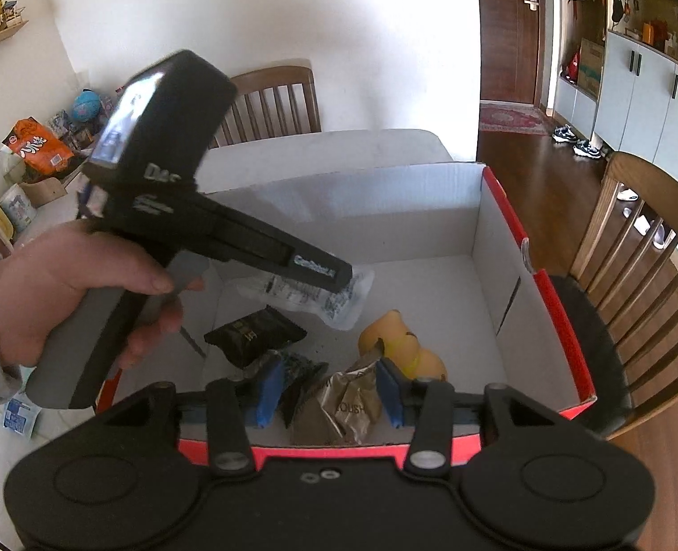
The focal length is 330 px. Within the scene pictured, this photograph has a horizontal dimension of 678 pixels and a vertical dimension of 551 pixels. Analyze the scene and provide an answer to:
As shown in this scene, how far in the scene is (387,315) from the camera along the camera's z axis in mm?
241

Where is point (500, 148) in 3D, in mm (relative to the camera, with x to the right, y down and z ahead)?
(1084, -857, 1932)

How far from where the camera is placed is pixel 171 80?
95mm

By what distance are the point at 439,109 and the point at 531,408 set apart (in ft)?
4.222

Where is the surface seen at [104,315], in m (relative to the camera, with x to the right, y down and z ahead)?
(-0.101, 0.016, 0.116)

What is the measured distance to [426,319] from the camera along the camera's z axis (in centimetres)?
28.8

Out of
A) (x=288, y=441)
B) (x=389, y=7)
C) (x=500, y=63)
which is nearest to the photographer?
(x=288, y=441)

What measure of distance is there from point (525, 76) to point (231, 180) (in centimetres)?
297.3

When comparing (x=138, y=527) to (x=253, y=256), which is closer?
(x=138, y=527)

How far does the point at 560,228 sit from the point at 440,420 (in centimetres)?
175.5

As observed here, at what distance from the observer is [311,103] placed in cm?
106.9

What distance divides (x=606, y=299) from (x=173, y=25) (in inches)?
62.52

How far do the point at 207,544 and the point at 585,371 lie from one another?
6.83 inches

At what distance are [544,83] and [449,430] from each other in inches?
127.46

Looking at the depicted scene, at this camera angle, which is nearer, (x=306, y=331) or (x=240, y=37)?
(x=306, y=331)

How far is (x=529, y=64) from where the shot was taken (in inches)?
83.22

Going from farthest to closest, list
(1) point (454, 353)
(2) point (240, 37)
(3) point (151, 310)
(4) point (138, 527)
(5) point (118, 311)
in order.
(2) point (240, 37) > (1) point (454, 353) > (3) point (151, 310) > (5) point (118, 311) > (4) point (138, 527)

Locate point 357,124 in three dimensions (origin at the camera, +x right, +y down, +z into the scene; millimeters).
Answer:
(73, -588, 1203)

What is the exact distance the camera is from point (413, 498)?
0.046 meters

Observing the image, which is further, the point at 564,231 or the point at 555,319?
the point at 564,231

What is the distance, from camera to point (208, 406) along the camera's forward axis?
75 millimetres

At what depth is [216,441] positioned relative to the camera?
0.197 feet

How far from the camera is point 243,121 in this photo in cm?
112.9
